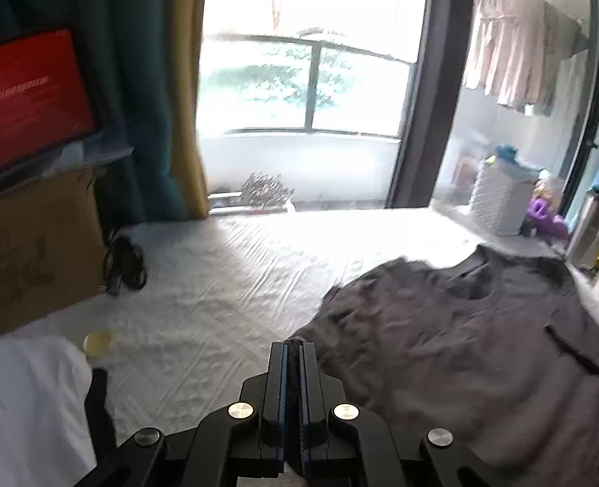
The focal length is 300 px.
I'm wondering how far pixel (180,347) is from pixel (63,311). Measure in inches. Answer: 5 in
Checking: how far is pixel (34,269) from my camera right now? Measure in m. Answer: 0.19 m
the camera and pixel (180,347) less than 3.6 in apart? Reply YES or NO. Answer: NO
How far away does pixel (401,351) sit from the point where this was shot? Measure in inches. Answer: 9 in
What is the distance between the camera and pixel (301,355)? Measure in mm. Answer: 106 mm
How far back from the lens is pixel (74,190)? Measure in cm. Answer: 20 cm
